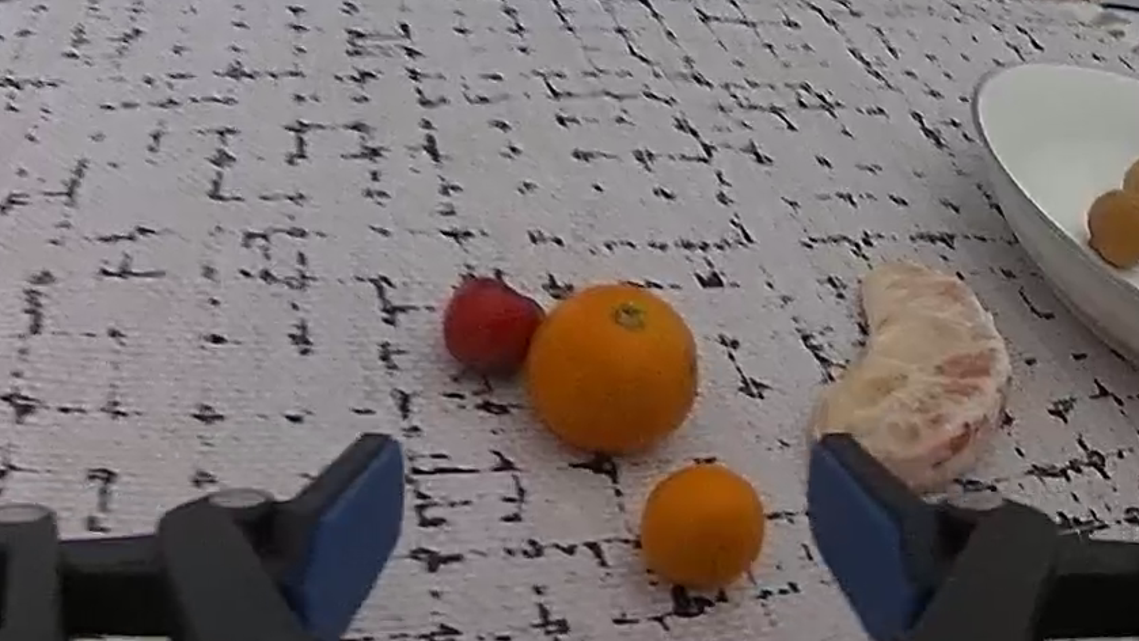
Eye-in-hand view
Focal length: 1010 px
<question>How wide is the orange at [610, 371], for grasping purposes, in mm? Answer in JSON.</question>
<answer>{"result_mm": 37}</answer>
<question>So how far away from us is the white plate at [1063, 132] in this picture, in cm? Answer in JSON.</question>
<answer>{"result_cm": 37.1}</answer>
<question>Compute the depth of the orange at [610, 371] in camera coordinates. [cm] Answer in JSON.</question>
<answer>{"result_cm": 21.0}</answer>
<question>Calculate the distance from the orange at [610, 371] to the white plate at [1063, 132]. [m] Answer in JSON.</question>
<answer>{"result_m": 0.249}</answer>
